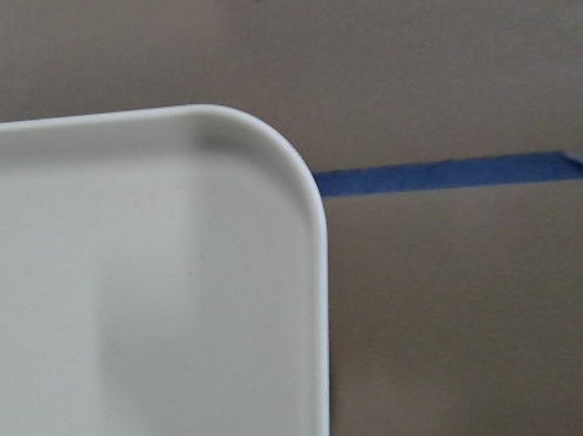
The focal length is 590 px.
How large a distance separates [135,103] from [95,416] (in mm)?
132

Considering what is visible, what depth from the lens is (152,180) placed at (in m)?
0.213

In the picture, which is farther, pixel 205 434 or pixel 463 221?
pixel 463 221

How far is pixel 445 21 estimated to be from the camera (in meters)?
0.222

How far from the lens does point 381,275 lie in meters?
0.225

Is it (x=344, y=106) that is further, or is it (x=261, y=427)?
(x=344, y=106)

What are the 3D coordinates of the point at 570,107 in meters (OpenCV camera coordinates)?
(0.095, -0.038, 0.208)

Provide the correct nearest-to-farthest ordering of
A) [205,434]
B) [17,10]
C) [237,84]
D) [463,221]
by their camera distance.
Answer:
[205,434]
[463,221]
[237,84]
[17,10]

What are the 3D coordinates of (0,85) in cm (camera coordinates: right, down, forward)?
(-14.1, -6.4, 28.5)

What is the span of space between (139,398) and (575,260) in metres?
0.156

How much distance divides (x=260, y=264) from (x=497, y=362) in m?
0.092

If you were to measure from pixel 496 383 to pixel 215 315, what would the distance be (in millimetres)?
103

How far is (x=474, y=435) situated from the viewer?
21.4 centimetres

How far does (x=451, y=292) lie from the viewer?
218 mm

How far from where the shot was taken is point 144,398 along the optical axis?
0.648ft

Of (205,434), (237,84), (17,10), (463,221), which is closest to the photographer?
(205,434)

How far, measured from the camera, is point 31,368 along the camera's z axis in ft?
0.680

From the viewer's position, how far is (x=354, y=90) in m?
0.232

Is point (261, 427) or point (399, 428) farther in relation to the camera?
point (399, 428)

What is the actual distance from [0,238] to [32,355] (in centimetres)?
4.5

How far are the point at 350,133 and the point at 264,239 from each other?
5.8cm

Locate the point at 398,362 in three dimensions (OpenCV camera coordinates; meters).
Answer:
(0.040, 0.054, 0.222)

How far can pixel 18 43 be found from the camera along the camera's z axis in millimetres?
283
